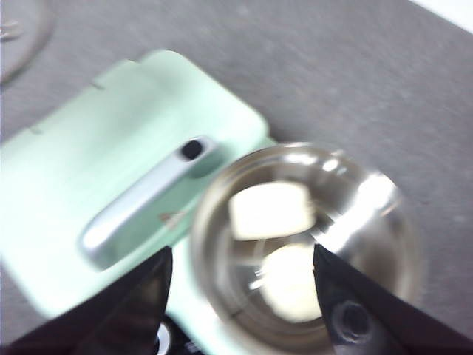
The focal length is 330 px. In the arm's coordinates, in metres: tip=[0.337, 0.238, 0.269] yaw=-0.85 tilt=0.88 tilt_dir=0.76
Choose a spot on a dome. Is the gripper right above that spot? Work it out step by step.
Dome: at (288, 281)
Going straight down, the gripper lands at: (249, 305)
Error right in the picture: about 0.027 m
Error up in the picture: about 0.015 m
Picture right, in the arm's axes = (cos(yaw), sin(yaw)) = (cos(-0.85), sin(-0.85)) = (0.660, -0.751)
Picture up, in the arm's axes = (-sin(yaw), cos(yaw)) = (0.751, 0.660)
Move = error right * picture right + error up * picture up = 0.027 * (0.660, -0.751) + 0.015 * (0.751, 0.660) = (0.029, -0.010) m
Target = tip + move = (0.337, 0.238) + (0.029, -0.010) = (0.366, 0.228) m
Distance to move = sqrt(0.029^2 + (-0.010)^2) = 0.031 m
Lined up (within 0.02 m)? 0.031 >= 0.02, so no
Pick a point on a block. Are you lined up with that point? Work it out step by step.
Block: at (270, 209)
Going straight down, the gripper lands at: (249, 305)
Error right in the picture: about 0.016 m
Error up in the picture: about 0.065 m
Picture right, in the arm's axes = (cos(yaw), sin(yaw)) = (cos(-0.85), sin(-0.85)) = (0.660, -0.751)
Picture up, in the arm's axes = (-sin(yaw), cos(yaw)) = (0.751, 0.660)
Move = error right * picture right + error up * picture up = 0.016 * (0.660, -0.751) + 0.065 * (0.751, 0.660) = (0.059, 0.031) m
Target = tip + move = (0.337, 0.238) + (0.059, 0.031) = (0.396, 0.269) m
Distance to move = sqrt(0.059^2 + 0.031^2) = 0.067 m
Lined up (within 0.02 m)? 0.067 >= 0.02, so no
